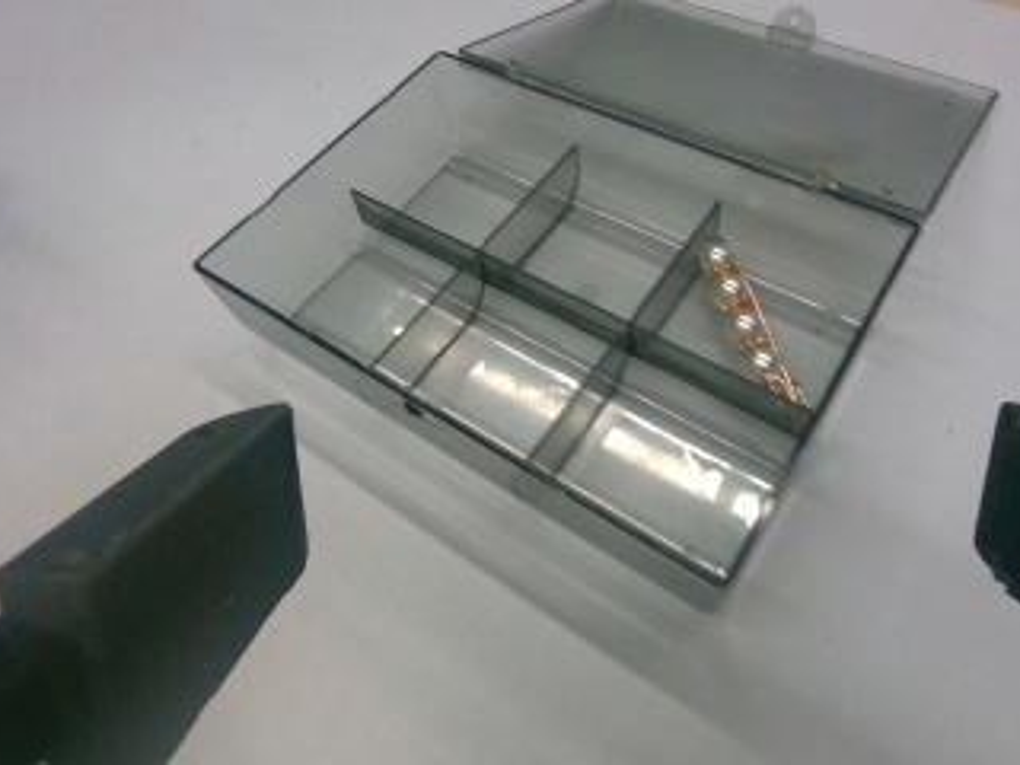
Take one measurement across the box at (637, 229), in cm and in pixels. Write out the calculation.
Actual span ≈ 18.4 cm
Opposite edges: (397, 90), (852, 353)
Apparent span = √((852 - 397)² + (353 - 90)²) = 526 px
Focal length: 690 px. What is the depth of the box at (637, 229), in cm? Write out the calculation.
Depth = focal length · actual span / apparent span = 690 · 18.4 / 526 = 24.1 cm
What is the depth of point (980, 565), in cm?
18.9
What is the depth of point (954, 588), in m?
0.186
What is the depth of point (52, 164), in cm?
31.4
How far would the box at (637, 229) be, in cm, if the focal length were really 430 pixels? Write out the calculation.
Depth = focal length · actual span / apparent span = 430 · 18.4 / 526 = 15.0 cm
